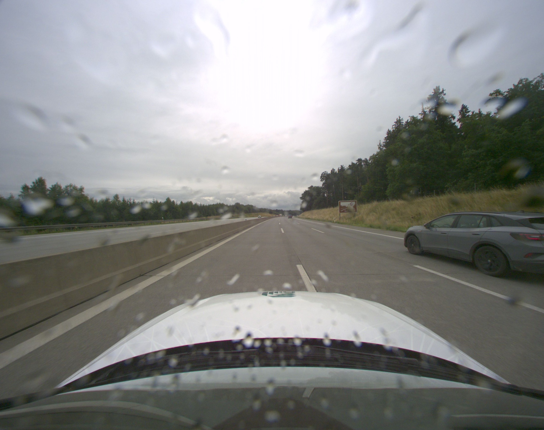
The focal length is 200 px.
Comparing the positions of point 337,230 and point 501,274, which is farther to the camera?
point 337,230

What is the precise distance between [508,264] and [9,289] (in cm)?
905

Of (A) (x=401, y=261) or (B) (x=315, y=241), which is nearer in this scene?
(A) (x=401, y=261)

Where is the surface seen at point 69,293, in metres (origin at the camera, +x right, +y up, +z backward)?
(-3.47, -1.32, -3.42)

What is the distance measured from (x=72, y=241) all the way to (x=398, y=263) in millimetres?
18415

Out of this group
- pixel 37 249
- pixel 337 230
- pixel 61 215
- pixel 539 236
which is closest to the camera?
pixel 539 236

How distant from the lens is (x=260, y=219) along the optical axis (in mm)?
45819

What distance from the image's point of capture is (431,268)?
5642 mm

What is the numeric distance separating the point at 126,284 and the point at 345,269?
5321mm

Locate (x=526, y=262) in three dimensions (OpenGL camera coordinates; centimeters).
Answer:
(531, -101, -432)

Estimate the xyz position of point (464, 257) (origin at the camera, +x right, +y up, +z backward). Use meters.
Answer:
(5.28, -1.20, -5.70)

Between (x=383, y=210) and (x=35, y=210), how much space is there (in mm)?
72919

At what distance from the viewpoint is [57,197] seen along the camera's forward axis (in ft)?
168

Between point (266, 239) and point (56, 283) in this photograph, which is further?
point (266, 239)

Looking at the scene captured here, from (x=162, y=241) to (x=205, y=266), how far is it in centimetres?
178

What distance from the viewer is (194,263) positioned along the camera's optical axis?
652 centimetres

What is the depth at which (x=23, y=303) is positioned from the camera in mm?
2840

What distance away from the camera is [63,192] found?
173 ft

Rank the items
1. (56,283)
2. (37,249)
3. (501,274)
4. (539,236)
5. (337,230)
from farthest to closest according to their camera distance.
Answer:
(337,230) > (37,249) > (501,274) > (539,236) > (56,283)

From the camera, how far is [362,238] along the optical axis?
42.1 feet

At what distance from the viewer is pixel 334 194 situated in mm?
40682

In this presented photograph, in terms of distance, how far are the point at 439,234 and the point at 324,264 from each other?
12.8ft

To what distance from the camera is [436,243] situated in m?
6.71
